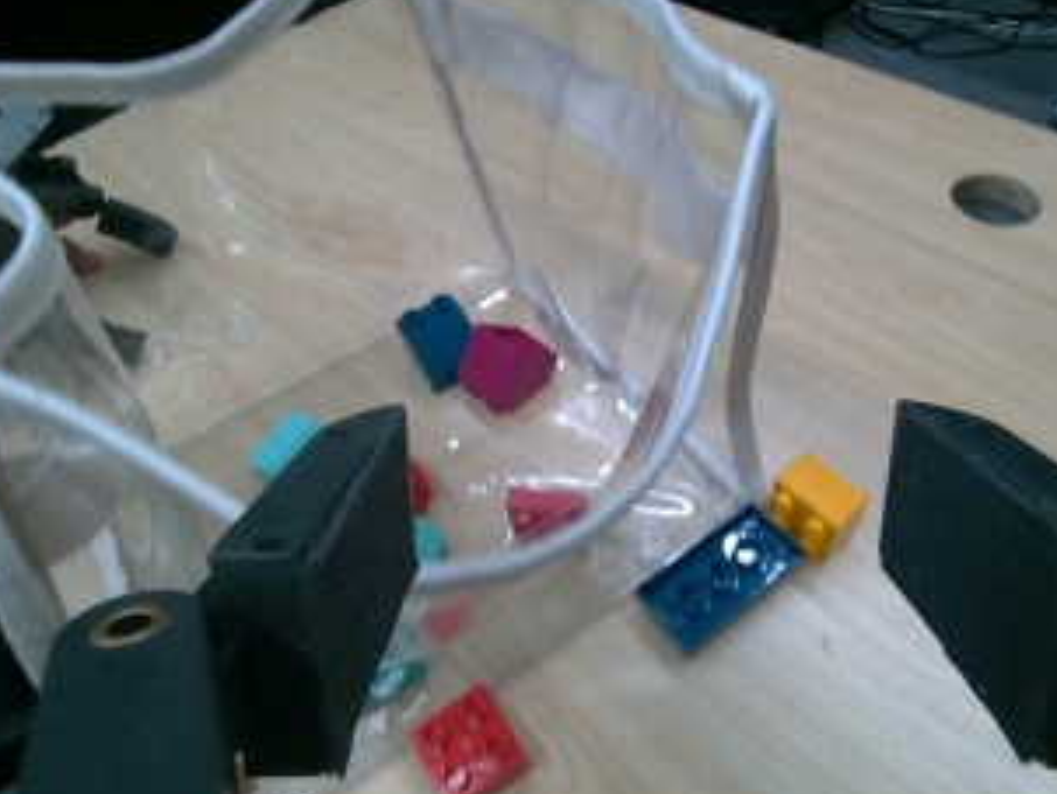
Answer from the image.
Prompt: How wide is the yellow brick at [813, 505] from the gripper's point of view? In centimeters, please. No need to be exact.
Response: 3 centimeters

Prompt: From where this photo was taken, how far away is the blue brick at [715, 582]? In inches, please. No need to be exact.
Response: 12 inches

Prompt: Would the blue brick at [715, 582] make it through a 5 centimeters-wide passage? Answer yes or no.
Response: yes

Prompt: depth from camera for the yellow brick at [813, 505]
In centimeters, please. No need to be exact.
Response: 29 centimeters

